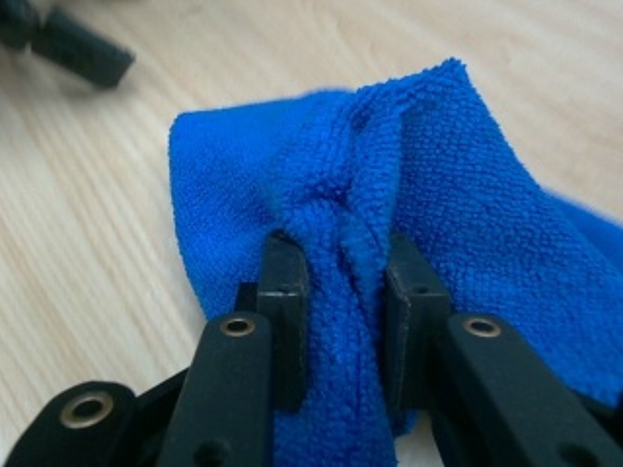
In terms of distance to the camera, between point (0, 172) and point (326, 267) the larger belongs to point (0, 172).
Of point (26, 203) and point (368, 193), the more remote from the camera is point (26, 203).
Point (133, 329) lies at roughly 0.14 meters from the camera.
In this image, the depth of point (127, 273) is roughly 0.16 meters.
Point (530, 49) and point (368, 193) sit about 0.21 meters from each other.
The scene depth at point (530, 49) is 0.24 meters.
